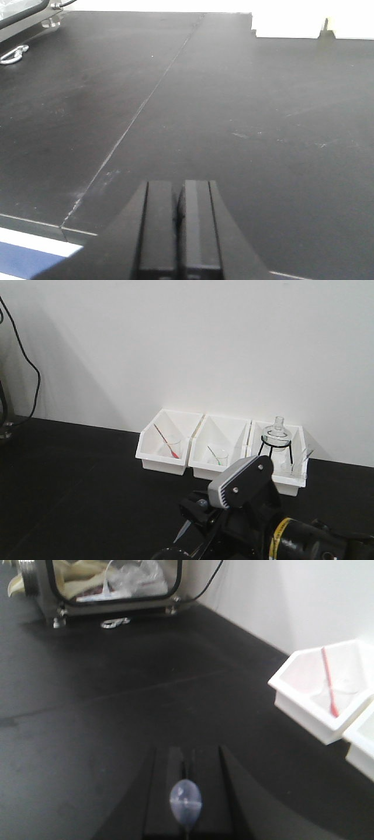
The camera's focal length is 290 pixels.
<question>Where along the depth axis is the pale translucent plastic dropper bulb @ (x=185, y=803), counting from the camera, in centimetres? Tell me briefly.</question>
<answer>Around 8.3 centimetres.</answer>
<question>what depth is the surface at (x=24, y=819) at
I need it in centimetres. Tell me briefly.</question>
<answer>Looks like 35.4 centimetres.</answer>
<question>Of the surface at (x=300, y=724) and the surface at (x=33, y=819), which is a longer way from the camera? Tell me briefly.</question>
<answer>That would be the surface at (x=300, y=724).</answer>
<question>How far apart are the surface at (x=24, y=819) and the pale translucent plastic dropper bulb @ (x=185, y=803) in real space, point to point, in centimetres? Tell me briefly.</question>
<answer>I'd say 35.9 centimetres.</answer>
